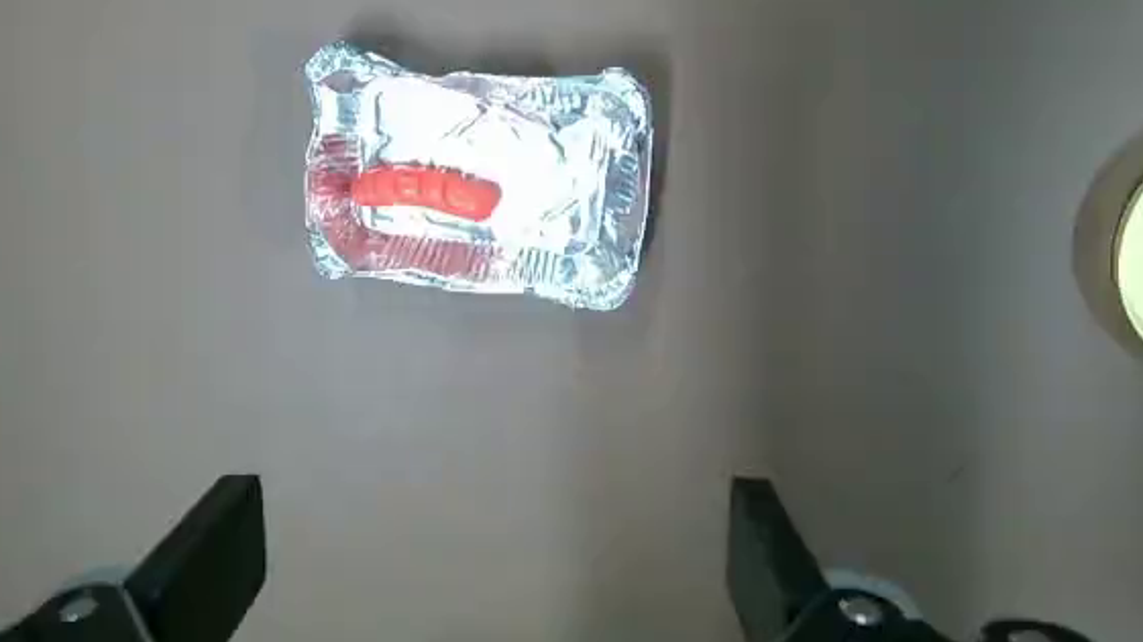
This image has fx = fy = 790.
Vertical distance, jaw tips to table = 413 mm
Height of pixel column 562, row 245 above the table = 18 mm
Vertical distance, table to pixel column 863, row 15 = 0 mm
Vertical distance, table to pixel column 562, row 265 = 24 mm
